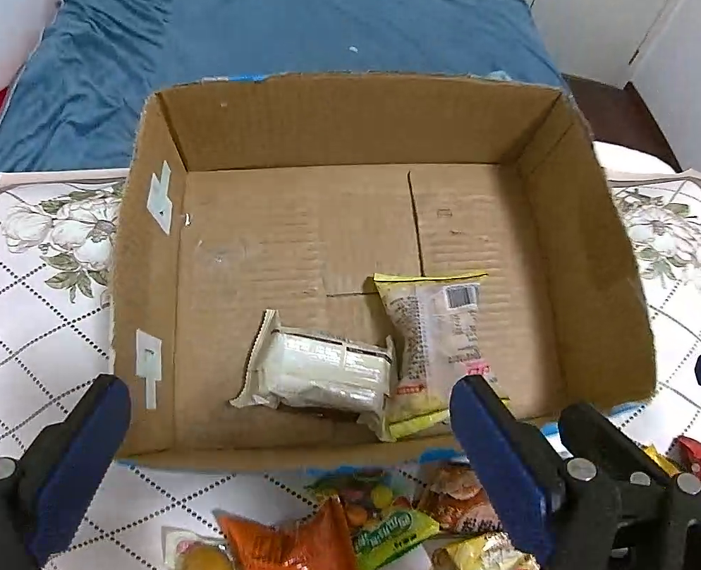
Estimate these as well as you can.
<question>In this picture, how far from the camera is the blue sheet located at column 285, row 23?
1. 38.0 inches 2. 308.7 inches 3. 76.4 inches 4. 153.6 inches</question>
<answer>1.</answer>
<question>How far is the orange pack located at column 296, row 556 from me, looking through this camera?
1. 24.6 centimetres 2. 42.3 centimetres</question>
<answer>1.</answer>
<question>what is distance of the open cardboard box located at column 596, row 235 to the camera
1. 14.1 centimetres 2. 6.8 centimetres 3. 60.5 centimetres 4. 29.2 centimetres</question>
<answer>4.</answer>
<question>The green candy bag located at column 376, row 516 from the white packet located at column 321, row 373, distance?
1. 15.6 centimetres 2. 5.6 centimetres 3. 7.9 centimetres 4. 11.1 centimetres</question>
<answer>4.</answer>
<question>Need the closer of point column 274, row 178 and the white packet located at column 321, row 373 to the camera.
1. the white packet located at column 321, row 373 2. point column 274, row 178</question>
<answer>1.</answer>
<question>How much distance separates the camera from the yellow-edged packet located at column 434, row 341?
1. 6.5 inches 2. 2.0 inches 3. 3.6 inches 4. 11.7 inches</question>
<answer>4.</answer>
